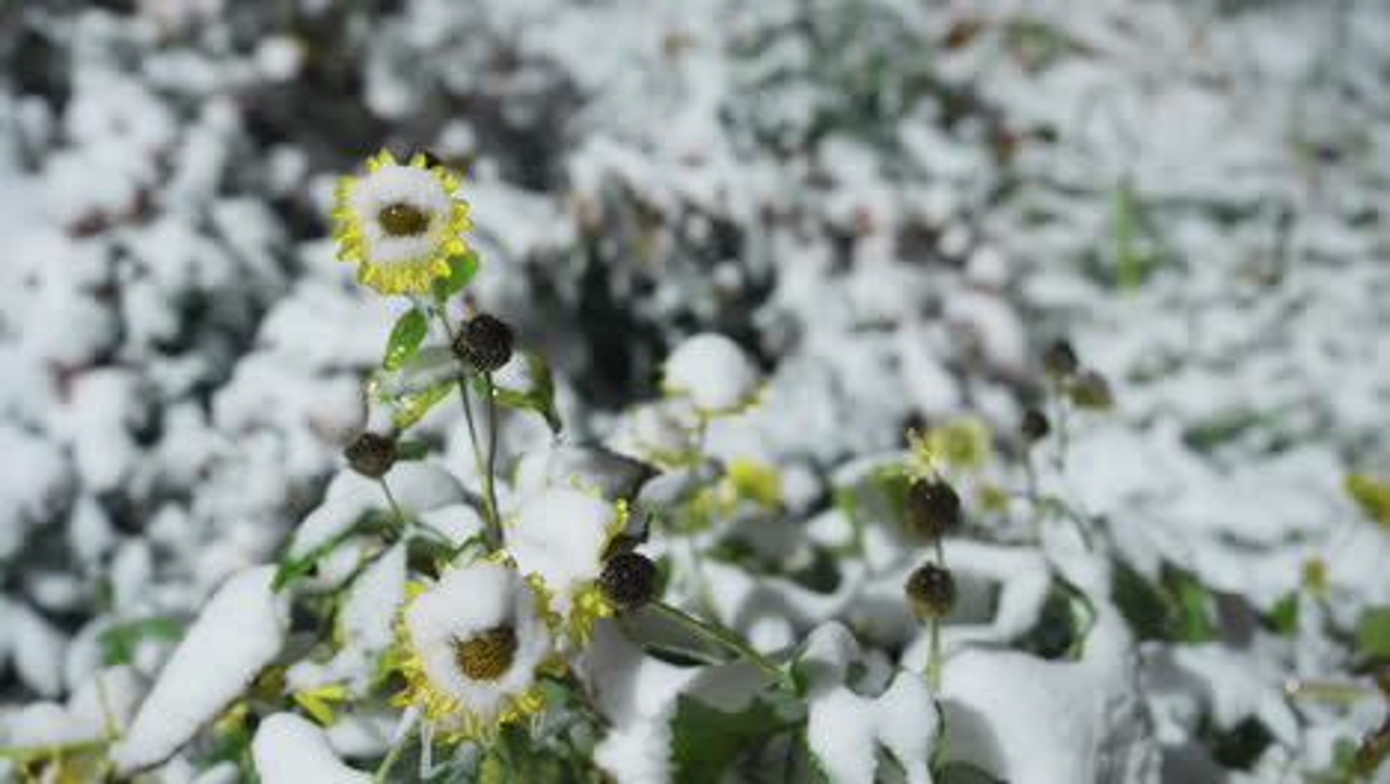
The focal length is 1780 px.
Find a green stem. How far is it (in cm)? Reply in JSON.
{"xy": [476, 449], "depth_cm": 72.5}
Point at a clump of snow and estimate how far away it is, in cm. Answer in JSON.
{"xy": [209, 669], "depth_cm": 76.3}
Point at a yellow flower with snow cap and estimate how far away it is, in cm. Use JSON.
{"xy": [473, 648], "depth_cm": 63.6}
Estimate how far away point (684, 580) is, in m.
0.91
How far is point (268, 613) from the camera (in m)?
0.78
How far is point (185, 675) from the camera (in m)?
0.76
